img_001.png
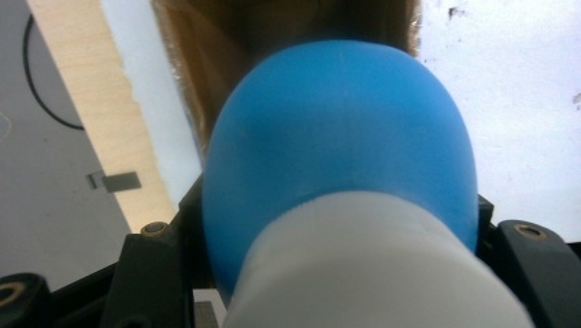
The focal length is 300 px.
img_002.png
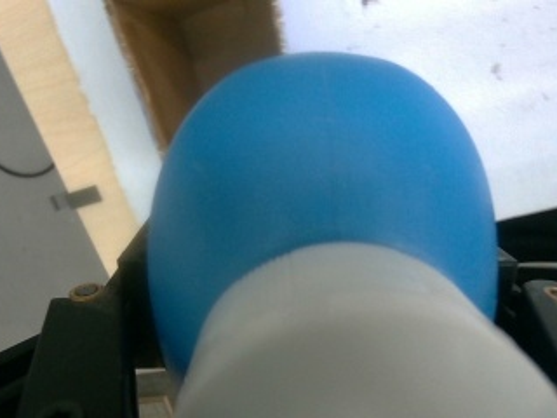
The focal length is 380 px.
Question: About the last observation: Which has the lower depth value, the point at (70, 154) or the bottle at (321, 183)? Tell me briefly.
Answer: The bottle at (321, 183), it seems.

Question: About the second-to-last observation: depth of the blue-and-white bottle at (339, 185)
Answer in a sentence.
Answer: I'd estimate 7.5cm.

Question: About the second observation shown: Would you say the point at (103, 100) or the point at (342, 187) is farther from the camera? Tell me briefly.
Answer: Farther: the point at (103, 100)

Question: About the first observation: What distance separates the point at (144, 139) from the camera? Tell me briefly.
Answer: Close to 33.2cm.

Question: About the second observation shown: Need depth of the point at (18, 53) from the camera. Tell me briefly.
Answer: Looks like 40.3cm.

